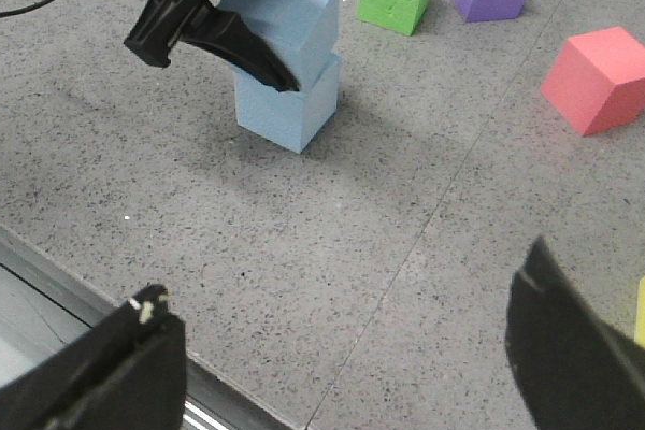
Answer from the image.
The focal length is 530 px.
After turning the image 90 degrees clockwise, is the red cube at (605, 75) below or above the blue block at (287, 2)? below
If your eyes travel down the frame, which of the blue block at (287, 2) or the red cube at (605, 75) is the final one they meet? the red cube
Which way should the wrist shift in the image, right or left, to go from hovering above the blue block at (287, 2) to hovering above the red cube at (605, 75)? right
